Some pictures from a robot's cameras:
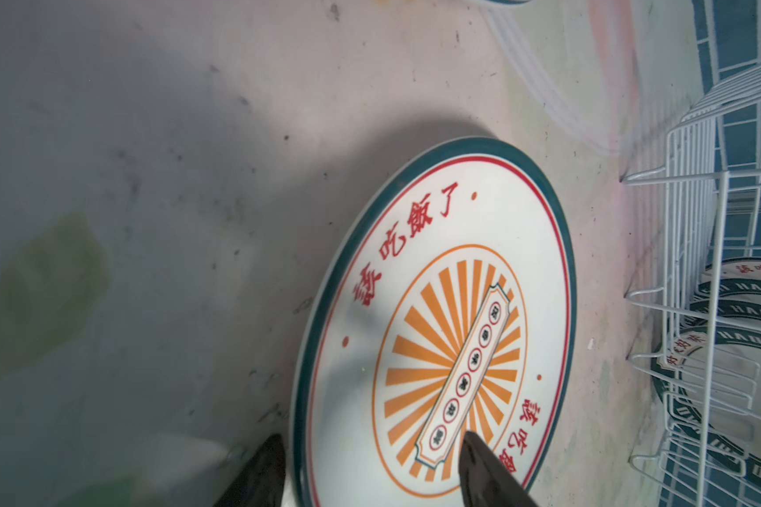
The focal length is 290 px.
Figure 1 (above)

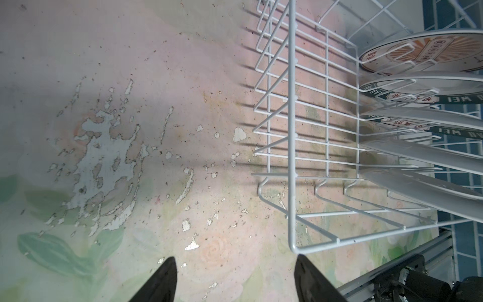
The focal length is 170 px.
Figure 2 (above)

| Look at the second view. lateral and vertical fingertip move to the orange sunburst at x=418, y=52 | Right 28.7 cm, then up 11.6 cm |
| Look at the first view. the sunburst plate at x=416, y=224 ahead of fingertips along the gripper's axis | 4.4 cm |
